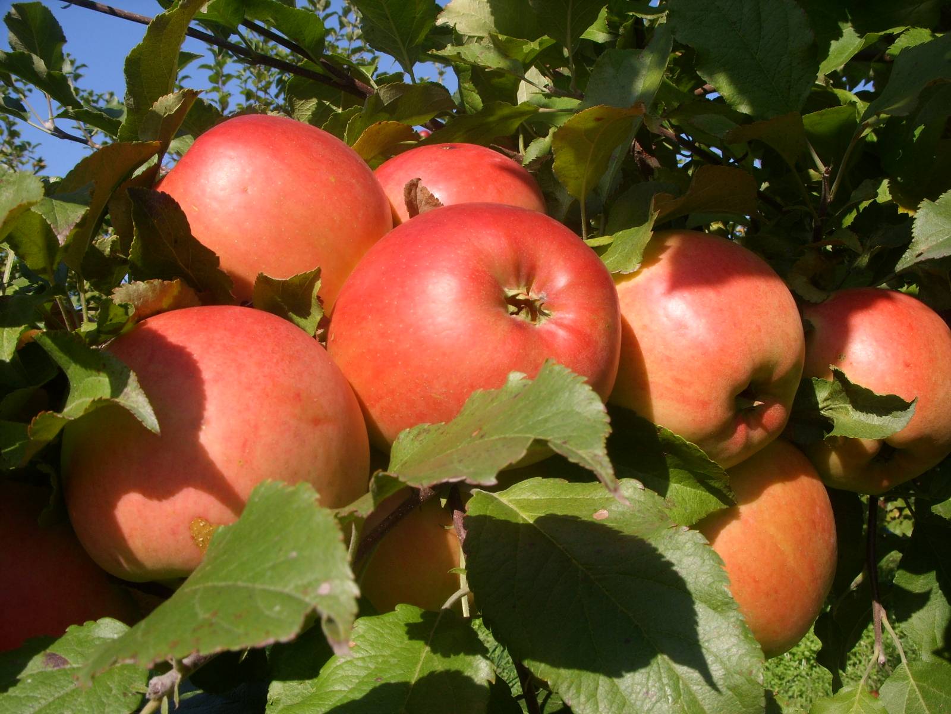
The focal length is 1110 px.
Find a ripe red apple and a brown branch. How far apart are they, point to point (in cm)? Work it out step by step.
Ripe red apple: pixel (208, 435), depth ~ 28.9 cm
Brown branch: pixel (391, 523), depth ~ 32.1 cm
Difference in the image plane ~ 5.3 cm
Depth difference = 32.1 - 28.9 = 3.2 cm
Total distance = sqrt(difference in the image plane**2 + depth difference**2) = sqrt(5.3**2 + 3.2**2) = 6.2 cm
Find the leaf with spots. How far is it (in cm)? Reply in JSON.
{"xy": [250, 586], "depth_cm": 23.7}
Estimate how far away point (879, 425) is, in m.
0.380
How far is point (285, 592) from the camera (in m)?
0.232
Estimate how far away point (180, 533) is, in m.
0.288
